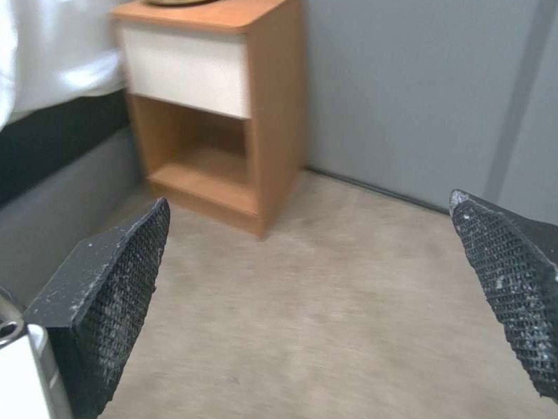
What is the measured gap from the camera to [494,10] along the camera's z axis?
64.1 centimetres

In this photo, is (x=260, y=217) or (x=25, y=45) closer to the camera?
(x=25, y=45)

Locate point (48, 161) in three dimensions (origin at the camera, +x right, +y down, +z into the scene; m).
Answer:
(-0.599, -0.093, 0.878)

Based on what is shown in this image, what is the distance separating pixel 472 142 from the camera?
760mm

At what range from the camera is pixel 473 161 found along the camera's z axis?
781 mm

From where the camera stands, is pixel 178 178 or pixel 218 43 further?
pixel 178 178

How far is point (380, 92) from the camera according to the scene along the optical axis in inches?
31.92

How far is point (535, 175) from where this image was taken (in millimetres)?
728

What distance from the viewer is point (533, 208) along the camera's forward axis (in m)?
0.767

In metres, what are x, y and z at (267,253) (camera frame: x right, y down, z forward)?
(-0.028, 0.084, 0.874)

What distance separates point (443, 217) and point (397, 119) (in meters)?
0.273

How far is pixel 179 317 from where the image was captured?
747mm

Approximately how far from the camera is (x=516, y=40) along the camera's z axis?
0.644 metres

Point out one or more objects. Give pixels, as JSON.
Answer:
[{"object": "nightstand", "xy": [215, 96]}]

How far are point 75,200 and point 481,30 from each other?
3.488ft

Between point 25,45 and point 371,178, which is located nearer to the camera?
point 25,45

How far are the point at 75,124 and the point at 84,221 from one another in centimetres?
22.3

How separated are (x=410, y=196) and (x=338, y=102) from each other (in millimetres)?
272
